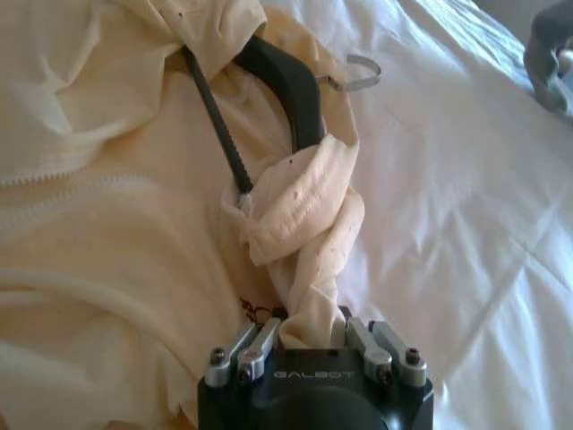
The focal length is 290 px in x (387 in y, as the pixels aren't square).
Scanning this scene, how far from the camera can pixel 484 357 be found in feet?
0.83

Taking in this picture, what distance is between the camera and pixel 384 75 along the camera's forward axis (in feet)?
1.60

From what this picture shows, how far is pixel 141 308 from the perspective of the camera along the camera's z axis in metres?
0.18

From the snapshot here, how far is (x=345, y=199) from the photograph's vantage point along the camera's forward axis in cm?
22.2

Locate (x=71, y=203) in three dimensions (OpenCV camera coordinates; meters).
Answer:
(-0.153, -0.009, 0.200)

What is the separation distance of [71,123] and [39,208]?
0.236 ft

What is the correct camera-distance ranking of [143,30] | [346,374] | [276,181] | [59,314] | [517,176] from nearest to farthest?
[346,374]
[59,314]
[276,181]
[143,30]
[517,176]

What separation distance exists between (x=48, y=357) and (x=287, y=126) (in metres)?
0.22

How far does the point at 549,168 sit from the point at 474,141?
166mm

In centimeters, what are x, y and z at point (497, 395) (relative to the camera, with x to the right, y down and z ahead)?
(17.0, 10.8, 23.8)

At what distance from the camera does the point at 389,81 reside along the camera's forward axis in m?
0.48

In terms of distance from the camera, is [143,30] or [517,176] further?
[517,176]

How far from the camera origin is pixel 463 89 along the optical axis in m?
0.58

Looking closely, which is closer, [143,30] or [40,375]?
[40,375]

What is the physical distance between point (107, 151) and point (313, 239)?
183mm

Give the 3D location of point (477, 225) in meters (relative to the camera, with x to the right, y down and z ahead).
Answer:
(0.227, 0.004, 0.352)

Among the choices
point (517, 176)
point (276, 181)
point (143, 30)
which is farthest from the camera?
point (517, 176)

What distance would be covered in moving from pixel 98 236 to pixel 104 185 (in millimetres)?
33

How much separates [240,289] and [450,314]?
0.639 ft

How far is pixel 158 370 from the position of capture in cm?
17.0

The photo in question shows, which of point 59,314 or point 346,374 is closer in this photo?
point 346,374

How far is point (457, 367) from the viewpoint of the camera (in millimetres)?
241

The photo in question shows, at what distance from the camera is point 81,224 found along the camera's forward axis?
19.7 centimetres
